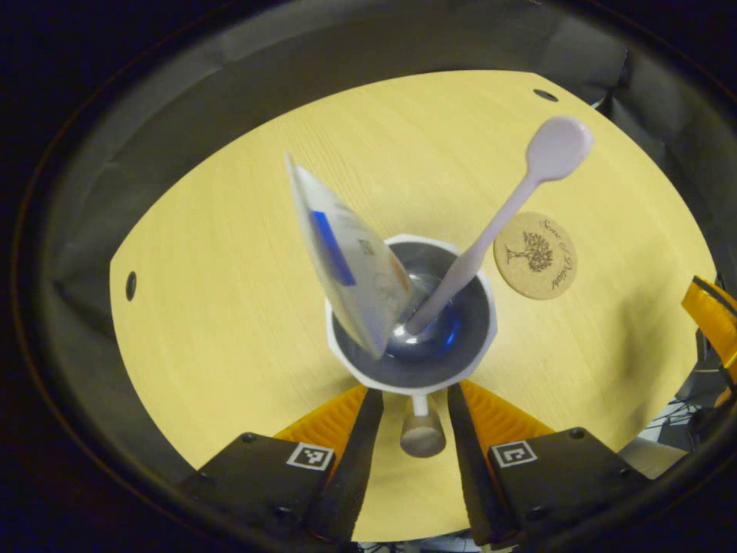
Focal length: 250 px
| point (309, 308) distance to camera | 26.0cm |
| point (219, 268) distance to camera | 30.0cm |
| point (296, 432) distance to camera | 8.8cm |
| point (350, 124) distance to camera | 31.7cm |
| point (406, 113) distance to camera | 30.6cm |
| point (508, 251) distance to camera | 23.3cm |
